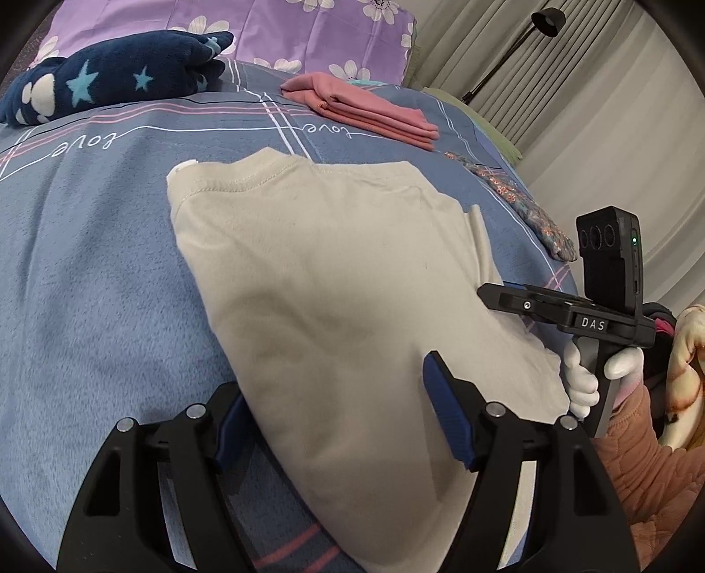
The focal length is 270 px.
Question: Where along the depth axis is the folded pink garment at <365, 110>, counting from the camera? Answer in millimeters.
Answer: 288 mm.

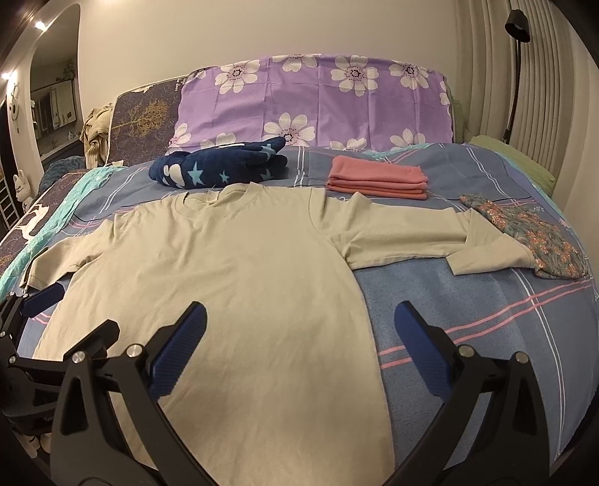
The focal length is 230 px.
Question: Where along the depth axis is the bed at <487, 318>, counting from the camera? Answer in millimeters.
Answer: 182 mm.

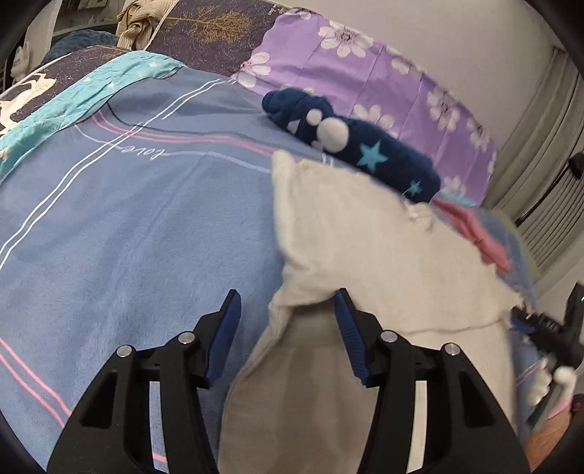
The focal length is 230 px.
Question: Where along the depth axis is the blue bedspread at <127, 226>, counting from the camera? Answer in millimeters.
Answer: 146 mm.

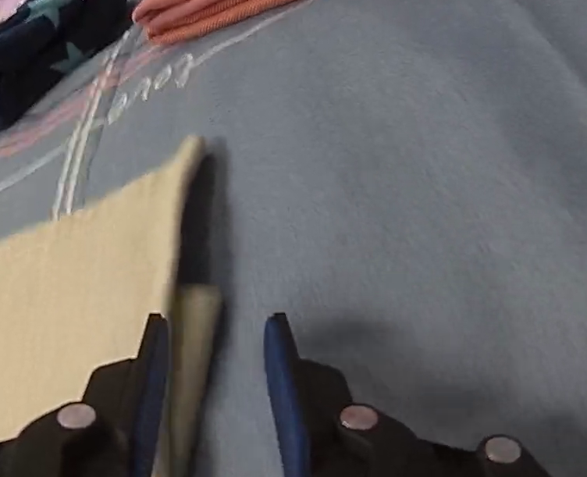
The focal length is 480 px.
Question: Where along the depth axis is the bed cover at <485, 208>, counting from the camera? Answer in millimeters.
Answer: 128 mm.

